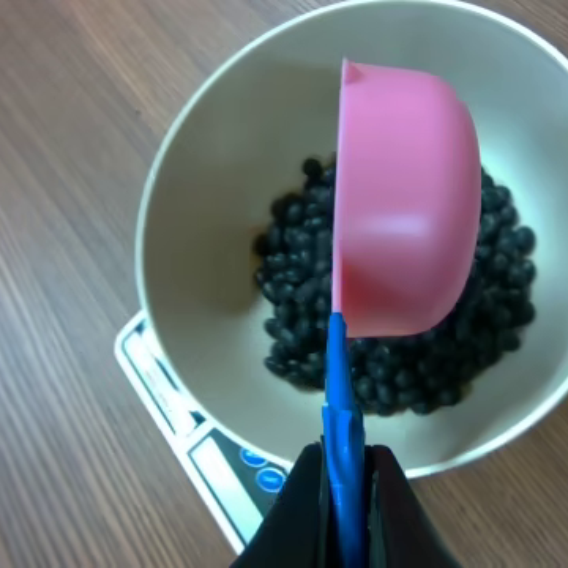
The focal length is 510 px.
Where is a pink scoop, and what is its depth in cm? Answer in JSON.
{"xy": [409, 163], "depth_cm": 12.2}
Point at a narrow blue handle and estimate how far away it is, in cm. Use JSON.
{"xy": [352, 447], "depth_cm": 7.8}
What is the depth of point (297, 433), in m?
0.182
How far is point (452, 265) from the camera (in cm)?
12.6
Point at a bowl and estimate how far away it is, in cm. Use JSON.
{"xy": [254, 123], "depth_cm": 21.4}
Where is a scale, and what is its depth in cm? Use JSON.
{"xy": [237, 480], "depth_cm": 24.7}
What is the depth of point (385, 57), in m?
0.204
